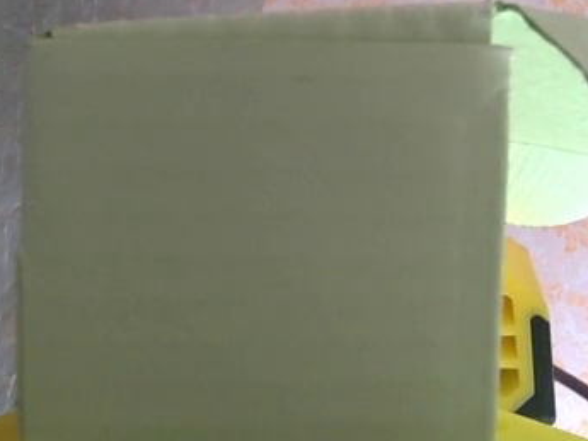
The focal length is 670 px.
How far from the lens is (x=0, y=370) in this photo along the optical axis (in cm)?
31.0

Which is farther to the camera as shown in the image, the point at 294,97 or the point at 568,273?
the point at 568,273

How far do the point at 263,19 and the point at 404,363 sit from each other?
0.032 m

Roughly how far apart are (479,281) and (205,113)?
2.8 centimetres

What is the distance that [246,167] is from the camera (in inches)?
2.20

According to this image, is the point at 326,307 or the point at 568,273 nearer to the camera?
the point at 326,307

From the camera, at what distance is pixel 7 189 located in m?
0.268

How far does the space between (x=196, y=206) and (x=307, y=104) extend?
0.50 inches

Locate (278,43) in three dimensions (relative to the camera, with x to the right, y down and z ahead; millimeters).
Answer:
(-1, -15, 55)

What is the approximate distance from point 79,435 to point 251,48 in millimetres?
36

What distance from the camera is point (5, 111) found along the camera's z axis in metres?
0.248

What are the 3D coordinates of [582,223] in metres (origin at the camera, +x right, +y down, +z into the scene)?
(0.272, 0.002, 0.650)

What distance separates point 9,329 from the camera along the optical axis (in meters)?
0.305

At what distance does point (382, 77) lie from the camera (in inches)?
2.23

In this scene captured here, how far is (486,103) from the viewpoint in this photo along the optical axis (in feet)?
0.190

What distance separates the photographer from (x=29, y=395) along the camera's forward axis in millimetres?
56

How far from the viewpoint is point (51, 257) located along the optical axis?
55 millimetres

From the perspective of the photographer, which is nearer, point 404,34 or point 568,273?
point 404,34

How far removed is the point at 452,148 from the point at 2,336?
290 millimetres

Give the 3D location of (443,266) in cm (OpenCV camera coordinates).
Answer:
(1.3, 0.4, 6.0)

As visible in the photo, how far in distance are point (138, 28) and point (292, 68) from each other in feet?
0.043
